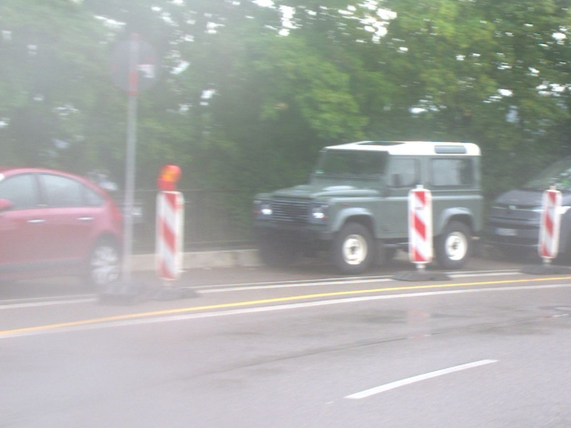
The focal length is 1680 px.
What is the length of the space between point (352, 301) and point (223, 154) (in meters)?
9.14

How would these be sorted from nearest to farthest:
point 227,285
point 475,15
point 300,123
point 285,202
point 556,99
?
point 227,285 < point 285,202 < point 300,123 < point 475,15 < point 556,99

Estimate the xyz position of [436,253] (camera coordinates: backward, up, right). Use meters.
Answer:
(-23.80, -0.56, 2.13)

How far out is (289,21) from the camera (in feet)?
94.6

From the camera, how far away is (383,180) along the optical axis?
2524cm

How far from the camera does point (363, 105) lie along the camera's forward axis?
27.2 meters

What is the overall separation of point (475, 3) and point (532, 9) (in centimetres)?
172

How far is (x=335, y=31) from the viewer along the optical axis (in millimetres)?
30473

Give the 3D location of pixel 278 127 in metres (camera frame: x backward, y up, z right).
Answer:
(-30.22, 1.54, -0.12)

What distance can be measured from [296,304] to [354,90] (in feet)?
27.0

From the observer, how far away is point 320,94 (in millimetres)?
27152

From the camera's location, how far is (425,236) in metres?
23.6

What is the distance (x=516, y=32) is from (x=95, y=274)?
586 inches

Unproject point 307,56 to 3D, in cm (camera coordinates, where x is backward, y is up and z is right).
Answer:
(-2702, 252, 35)

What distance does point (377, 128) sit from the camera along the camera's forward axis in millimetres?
28626

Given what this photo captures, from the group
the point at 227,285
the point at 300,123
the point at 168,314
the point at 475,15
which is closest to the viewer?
the point at 168,314

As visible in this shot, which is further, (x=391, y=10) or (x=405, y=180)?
(x=391, y=10)

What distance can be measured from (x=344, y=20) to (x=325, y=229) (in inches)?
277

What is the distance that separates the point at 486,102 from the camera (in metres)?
31.8

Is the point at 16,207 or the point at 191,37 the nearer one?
the point at 16,207

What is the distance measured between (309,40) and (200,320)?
1157 cm

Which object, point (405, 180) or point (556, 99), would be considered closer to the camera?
point (405, 180)

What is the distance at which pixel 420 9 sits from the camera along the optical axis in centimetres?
2893
